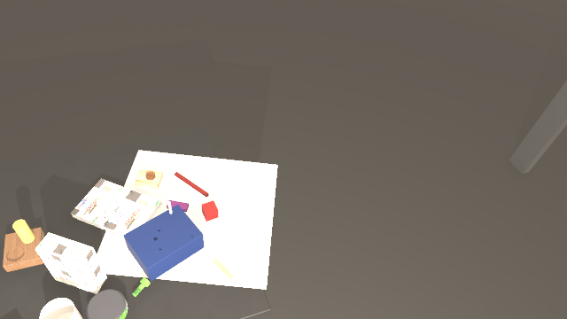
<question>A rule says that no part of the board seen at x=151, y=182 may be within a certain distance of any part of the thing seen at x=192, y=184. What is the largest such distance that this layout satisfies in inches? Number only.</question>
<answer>1.3</answer>
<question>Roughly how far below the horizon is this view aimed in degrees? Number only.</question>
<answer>48</answer>
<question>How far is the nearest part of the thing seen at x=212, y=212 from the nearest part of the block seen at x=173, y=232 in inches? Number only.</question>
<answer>2.0</answer>
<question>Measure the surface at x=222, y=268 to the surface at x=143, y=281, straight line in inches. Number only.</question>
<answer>7.6</answer>
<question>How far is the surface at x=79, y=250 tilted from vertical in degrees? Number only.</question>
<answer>90</answer>
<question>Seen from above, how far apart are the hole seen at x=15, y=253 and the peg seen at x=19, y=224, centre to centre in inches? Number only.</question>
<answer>1.8</answer>
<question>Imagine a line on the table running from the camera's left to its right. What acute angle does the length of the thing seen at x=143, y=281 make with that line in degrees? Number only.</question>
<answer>60</answer>
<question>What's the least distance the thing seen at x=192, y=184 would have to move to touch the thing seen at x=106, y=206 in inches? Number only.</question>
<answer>3.9</answer>
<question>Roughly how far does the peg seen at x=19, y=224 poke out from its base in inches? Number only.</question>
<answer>2.5</answer>
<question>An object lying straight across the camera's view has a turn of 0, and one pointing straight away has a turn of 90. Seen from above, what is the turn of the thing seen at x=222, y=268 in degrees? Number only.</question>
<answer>45</answer>
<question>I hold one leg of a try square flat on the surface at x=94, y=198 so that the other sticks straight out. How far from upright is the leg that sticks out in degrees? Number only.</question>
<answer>0</answer>
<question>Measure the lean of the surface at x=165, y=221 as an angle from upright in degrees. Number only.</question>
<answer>90</answer>
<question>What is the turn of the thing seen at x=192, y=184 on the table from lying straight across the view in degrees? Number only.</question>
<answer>36</answer>
